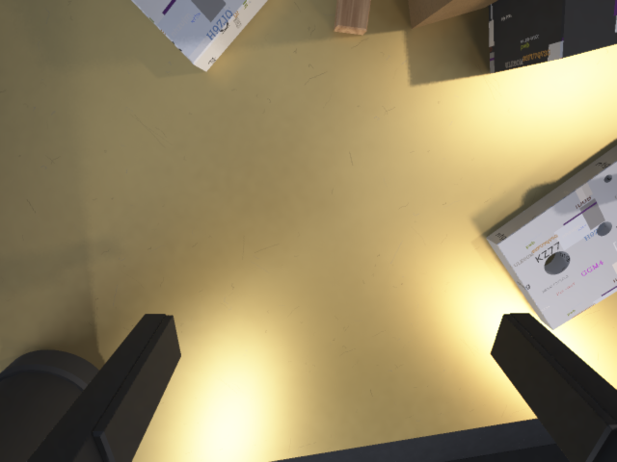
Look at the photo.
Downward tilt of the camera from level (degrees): 69°
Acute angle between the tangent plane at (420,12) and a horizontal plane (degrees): 90°
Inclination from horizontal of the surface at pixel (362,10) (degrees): 0°
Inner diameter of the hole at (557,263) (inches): 1 in
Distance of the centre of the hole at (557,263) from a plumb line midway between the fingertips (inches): 9 in
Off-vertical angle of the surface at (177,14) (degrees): 90°
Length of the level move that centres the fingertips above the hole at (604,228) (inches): 10 in
